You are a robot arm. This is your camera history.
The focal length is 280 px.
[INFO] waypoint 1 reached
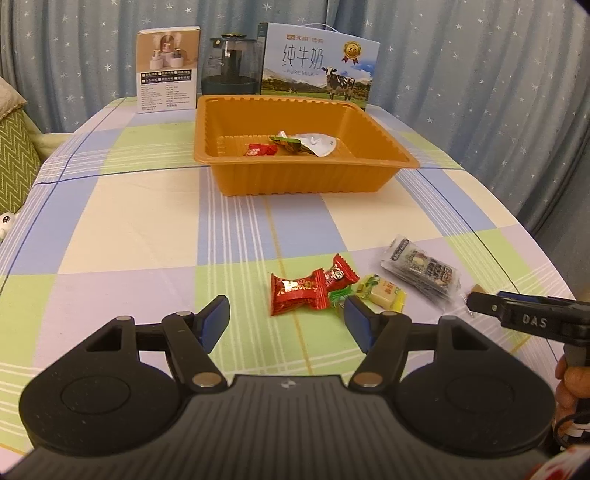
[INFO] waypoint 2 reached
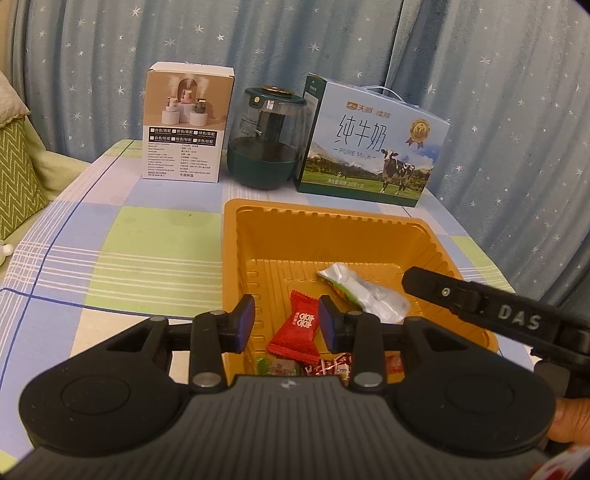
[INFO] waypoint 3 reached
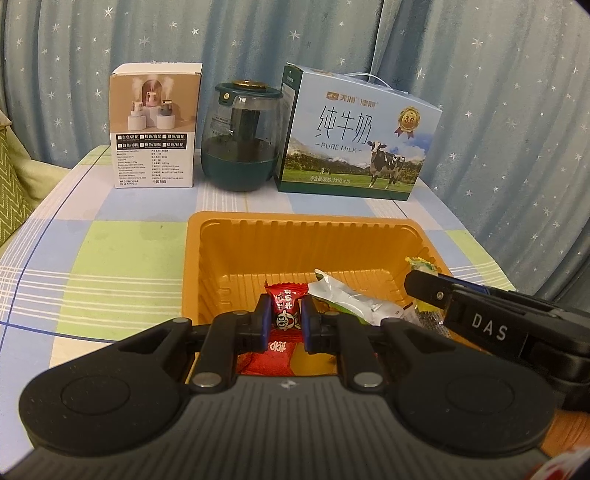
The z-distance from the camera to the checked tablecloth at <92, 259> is 265 mm.
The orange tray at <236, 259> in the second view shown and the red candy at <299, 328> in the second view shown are 84 mm apart.
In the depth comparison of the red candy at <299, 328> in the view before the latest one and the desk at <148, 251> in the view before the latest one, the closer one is the red candy.
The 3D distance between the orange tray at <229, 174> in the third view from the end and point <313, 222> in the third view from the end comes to 104 mm.
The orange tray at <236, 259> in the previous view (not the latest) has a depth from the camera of 230 mm.
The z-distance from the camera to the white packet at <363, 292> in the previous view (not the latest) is 282 mm.
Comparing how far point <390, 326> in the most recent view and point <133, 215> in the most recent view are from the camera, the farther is point <133, 215> in the most recent view.
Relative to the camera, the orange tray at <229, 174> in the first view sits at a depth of 279 mm.
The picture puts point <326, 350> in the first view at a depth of 193 mm.
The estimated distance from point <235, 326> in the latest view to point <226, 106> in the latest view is 331 mm.
